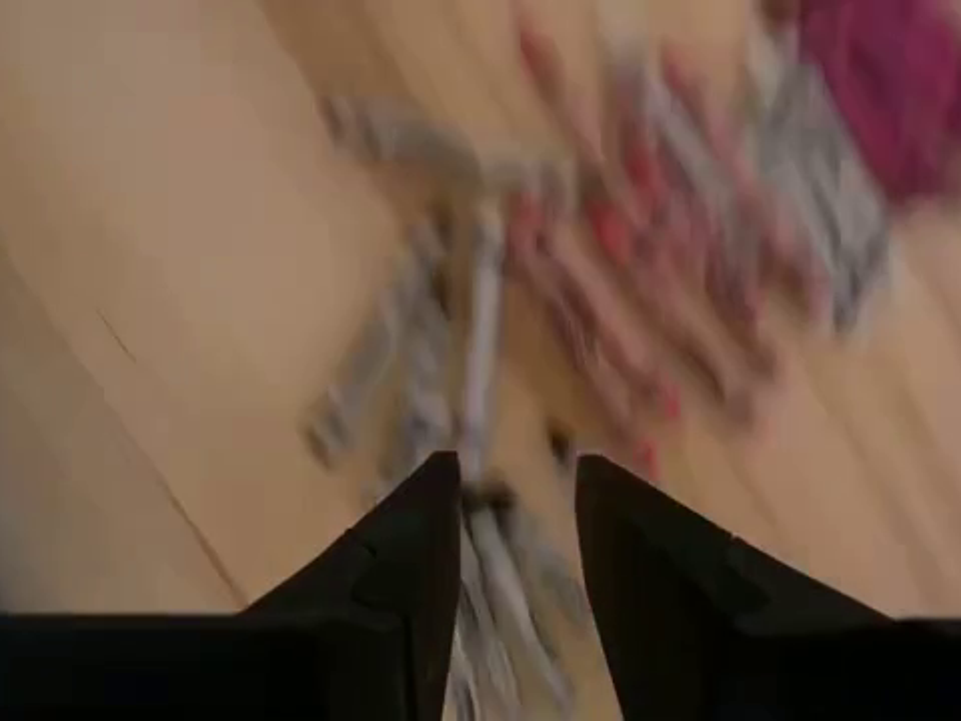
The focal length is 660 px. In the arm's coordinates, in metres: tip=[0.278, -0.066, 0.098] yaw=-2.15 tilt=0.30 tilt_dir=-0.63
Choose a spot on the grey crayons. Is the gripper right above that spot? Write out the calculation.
Grey crayons: pixel (439, 381)
Spot straight below the gripper: (485, 399)
Error right in the image ≈ -0.015 m
Error up in the image ≈ 0.007 m
Image right, in the arm's axes = (cos(yaw), sin(yaw)) = (cos(-2.15), sin(-2.15)) = (-0.547, -0.837)
Image up, in the arm's axes = (-sin(yaw), cos(yaw)) = (0.837, -0.547)
Move = error right * image right + error up * image up = -0.015 * (-0.547, -0.837) + 0.007 * (0.837, -0.547) = (0.014, 0.009) m
New position = tip + move = (0.278, -0.066) + (0.014, 0.009) = (0.292, -0.057) m
Length of the move = sqrt(0.014^2 + 0.009^2) = 0.017 m
Lined up (within 0.02 m)? 0.017 < 0.02, so yes
